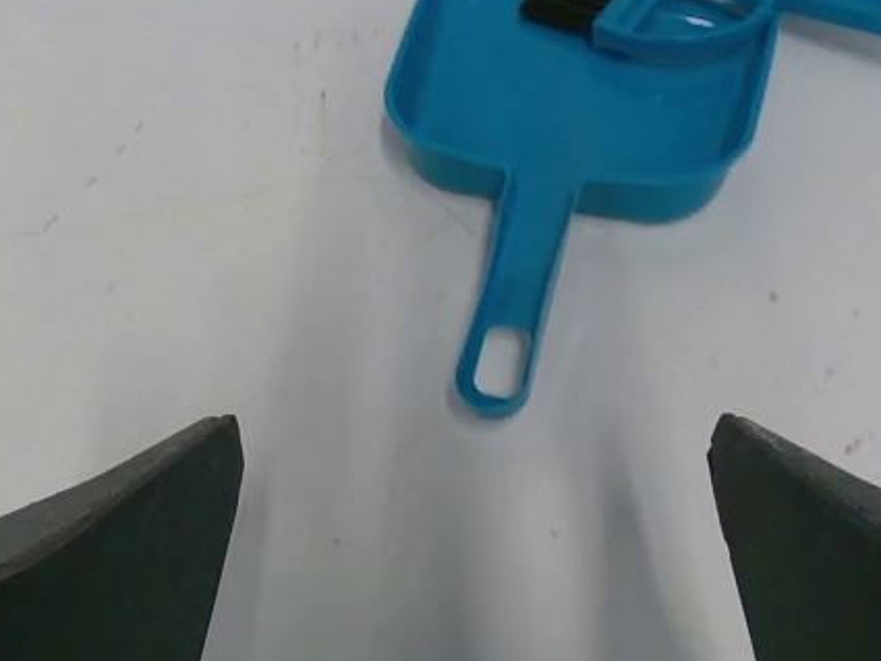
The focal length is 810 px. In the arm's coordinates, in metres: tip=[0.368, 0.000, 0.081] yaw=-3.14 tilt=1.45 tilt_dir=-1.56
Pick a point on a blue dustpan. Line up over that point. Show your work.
Blue dustpan: at (542, 123)
Where the gripper would land: (494, 550)
Offset right in the image ~ 0.017 m
Offset up in the image ~ 0.142 m
Image right, in the arm's axes = (cos(yaw), sin(yaw)) = (cos(-3.14), sin(-3.14)) = (-1.000, -0.002)
Image up, in the arm's axes = (-sin(yaw), cos(yaw)) = (0.002, -1.000)
Move = offset right * image right + offset up * image up = 0.017 * (-1.000, -0.002) + 0.142 * (0.002, -1.000) = (-0.017, -0.142) m
New position = tip + move = (0.368, 0.000) + (-0.017, -0.142) = (0.351, -0.142) m
Distance to move = sqrt((-0.017)**2 + (-0.142)**2) = 0.143 m
Lined up before the move (within 0.02 m)? 0.143 >= 0.02, so no
